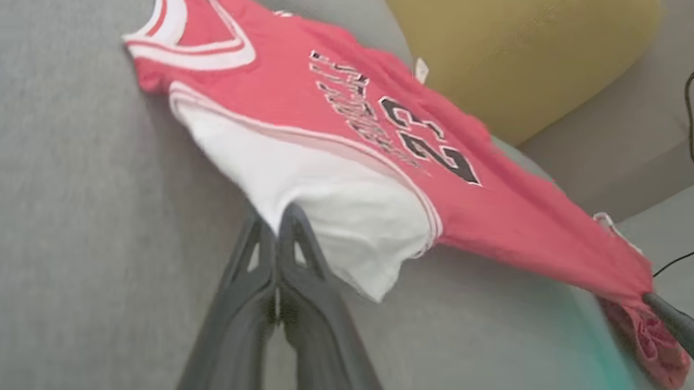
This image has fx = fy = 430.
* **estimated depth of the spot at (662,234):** 97.7 centimeters.
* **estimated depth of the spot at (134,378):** 12.8 centimeters.
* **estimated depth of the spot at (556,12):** 70.3 centimeters.
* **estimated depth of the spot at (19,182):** 13.2 centimeters.
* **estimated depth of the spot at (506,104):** 84.2 centimeters.
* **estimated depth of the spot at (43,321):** 11.7 centimeters.
